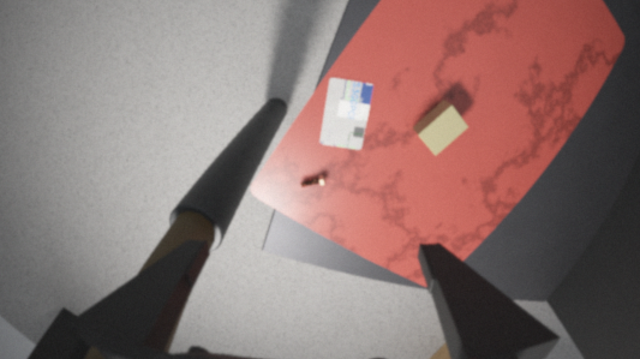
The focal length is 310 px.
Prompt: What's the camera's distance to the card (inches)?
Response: Around 15.0 inches.

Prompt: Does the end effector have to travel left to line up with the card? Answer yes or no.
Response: No.

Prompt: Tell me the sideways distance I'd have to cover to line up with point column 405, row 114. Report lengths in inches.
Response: 3.8 inches to the right.

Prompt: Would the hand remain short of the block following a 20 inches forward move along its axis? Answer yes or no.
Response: No.

